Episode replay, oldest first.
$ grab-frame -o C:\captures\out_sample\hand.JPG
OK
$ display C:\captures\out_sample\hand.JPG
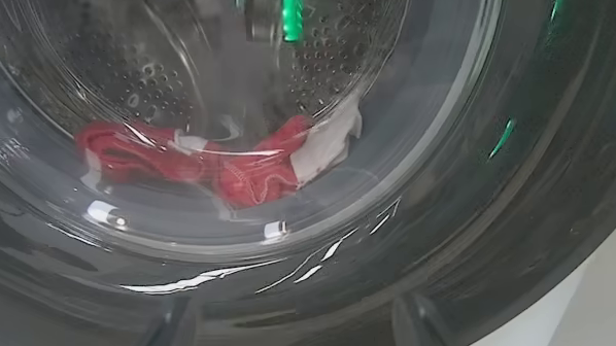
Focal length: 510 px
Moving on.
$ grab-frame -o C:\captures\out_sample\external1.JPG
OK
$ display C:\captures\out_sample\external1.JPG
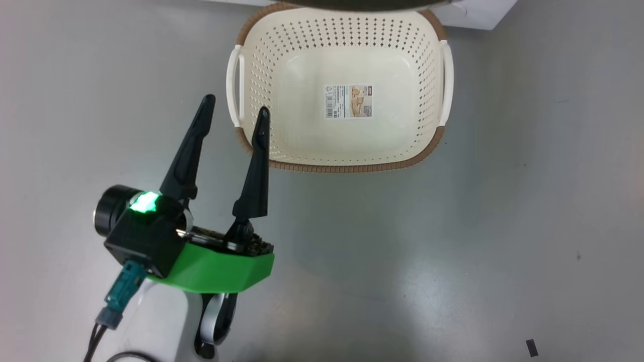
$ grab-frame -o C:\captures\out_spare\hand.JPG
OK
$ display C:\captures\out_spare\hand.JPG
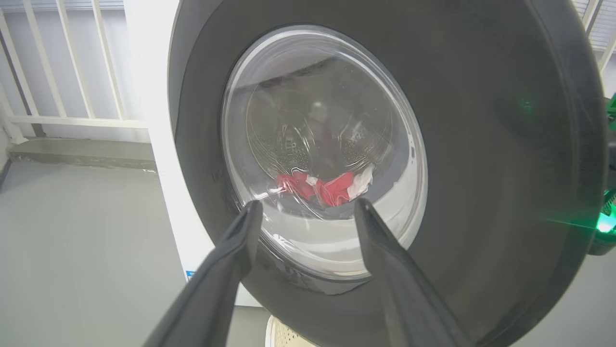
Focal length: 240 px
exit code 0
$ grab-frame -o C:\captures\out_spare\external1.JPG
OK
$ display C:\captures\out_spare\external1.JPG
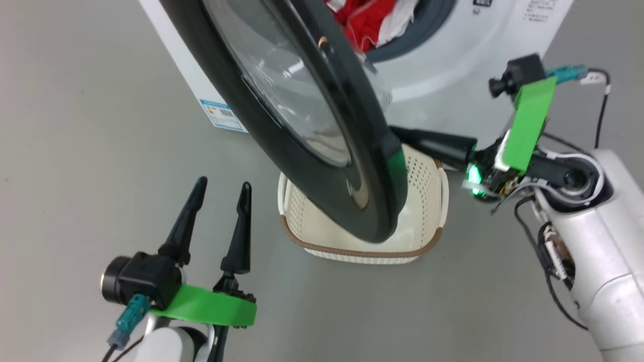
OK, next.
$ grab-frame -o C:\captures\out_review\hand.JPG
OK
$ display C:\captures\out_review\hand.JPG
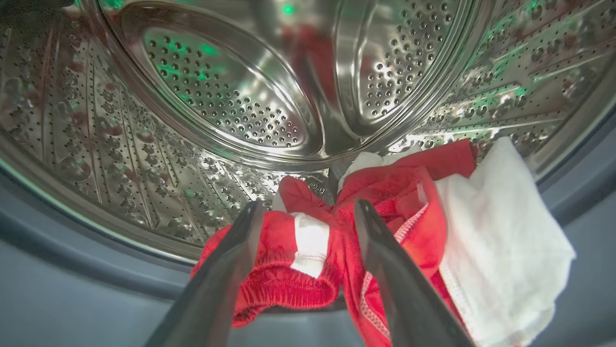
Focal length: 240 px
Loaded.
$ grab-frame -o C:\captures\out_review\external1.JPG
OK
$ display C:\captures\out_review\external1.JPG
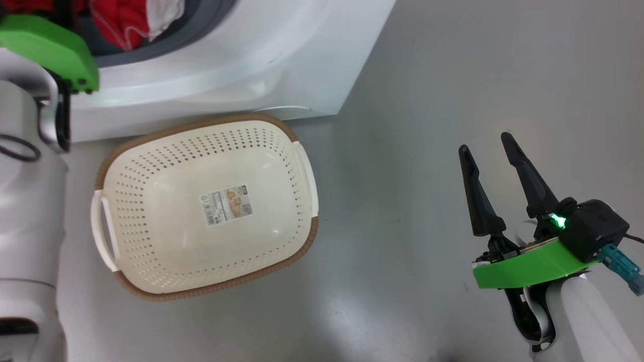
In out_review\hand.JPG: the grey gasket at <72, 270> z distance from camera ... 130 millimeters
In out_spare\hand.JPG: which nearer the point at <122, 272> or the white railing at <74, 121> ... the point at <122, 272>
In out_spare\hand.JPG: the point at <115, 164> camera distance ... 1115 millimeters
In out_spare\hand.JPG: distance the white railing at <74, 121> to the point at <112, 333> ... 1048 millimeters
